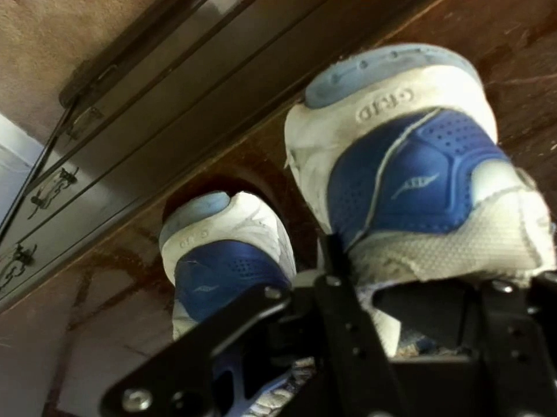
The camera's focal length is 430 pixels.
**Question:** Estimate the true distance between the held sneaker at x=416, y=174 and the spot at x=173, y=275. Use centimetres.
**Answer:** Around 19.6 cm.

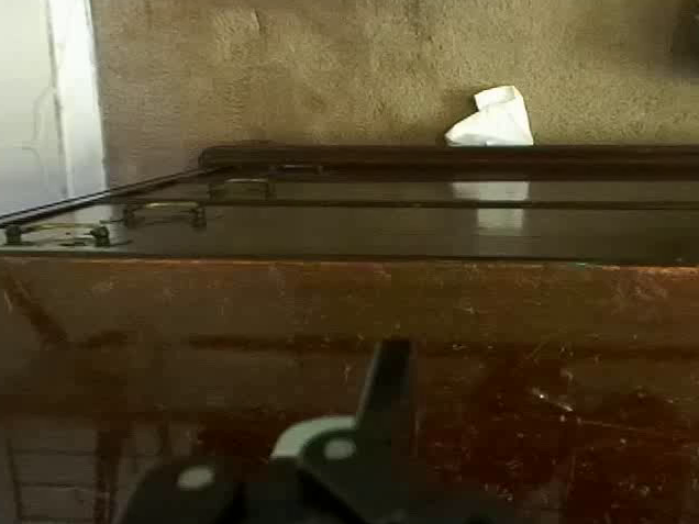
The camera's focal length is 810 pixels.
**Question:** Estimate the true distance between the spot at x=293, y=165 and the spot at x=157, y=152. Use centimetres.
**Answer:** Around 31.5 cm.

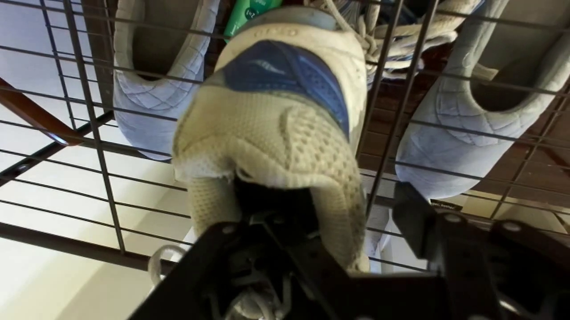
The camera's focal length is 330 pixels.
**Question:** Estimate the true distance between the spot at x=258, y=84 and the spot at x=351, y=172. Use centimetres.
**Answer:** Around 4.8 cm.

